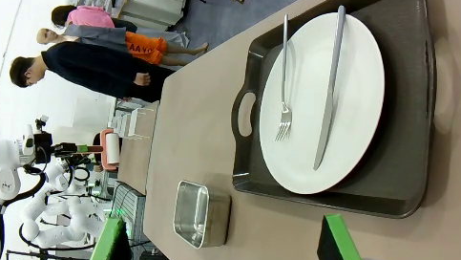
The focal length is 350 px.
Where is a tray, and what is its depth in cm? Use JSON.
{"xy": [403, 88], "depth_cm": 36.0}
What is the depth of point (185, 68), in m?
1.10
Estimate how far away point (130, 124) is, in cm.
237.5
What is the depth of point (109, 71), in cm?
226.1
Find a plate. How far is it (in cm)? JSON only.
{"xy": [345, 117], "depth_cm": 42.6}
